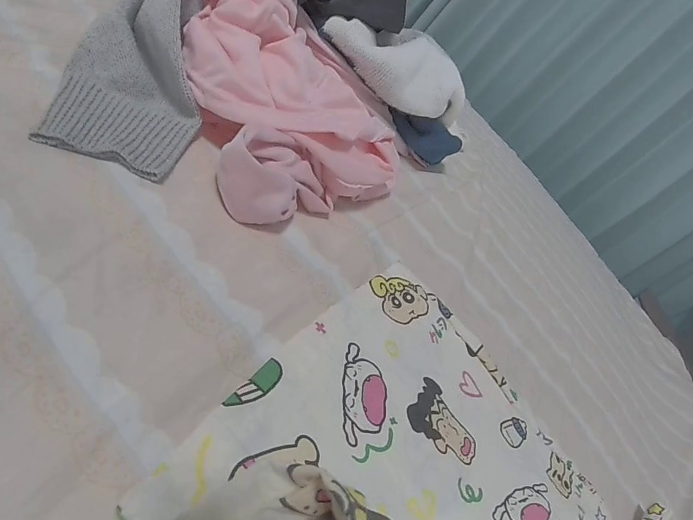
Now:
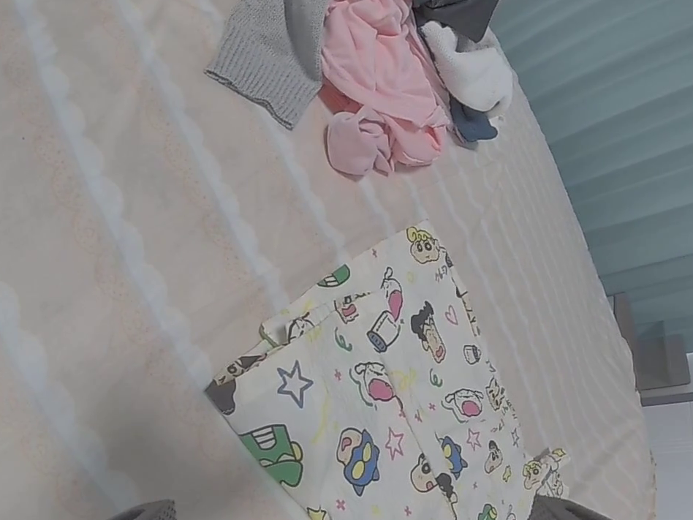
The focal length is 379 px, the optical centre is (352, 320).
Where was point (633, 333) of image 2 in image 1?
[671, 329]
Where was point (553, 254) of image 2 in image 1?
[568, 270]
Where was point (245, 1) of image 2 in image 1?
[83, 46]
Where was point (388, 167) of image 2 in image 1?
[325, 206]
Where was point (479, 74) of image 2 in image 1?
[414, 69]
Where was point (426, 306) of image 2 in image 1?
[427, 384]
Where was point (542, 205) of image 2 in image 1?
[537, 220]
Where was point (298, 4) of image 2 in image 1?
[150, 32]
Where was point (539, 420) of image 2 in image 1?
[619, 476]
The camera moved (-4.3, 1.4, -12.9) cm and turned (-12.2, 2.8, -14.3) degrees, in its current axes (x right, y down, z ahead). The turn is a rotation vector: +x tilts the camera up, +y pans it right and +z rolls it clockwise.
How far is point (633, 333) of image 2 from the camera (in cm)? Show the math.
In image 1: (671, 329)
Lens distortion: too large to triangulate
Estimated depth ≈ 149.9 cm
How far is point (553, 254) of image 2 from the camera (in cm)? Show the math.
In image 1: (568, 270)
Lens distortion: too large to triangulate
Estimated depth ≈ 80.6 cm
